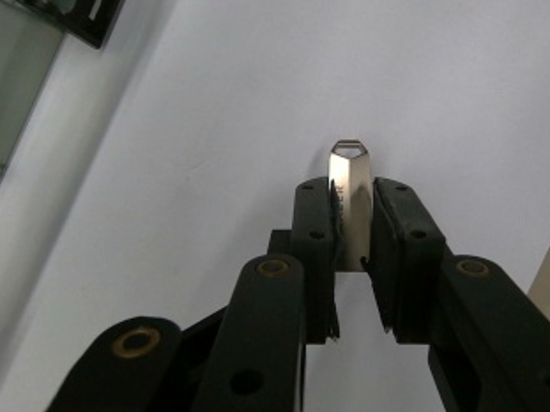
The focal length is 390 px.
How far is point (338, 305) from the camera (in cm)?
12.8
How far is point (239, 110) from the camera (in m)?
0.12
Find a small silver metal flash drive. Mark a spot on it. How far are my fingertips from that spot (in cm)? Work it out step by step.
Where the fingertips would meet: pixel (360, 237), depth ≈ 11.4 cm
Small silver metal flash drive: pixel (351, 179), depth ≈ 10.1 cm
Forward = object depth − fingertip depth = 10.1 − 11.4 = -1.3 cm
Right of the fingertips ≈ -0.3 cm
Down from the fingertips ≈ -1.6 cm
Straight-line distance = √(forward² + right² + down²) = √((-1.3)² + (-0.3)² + (-1.6)²) = 2.1 cm
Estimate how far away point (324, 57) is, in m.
0.12
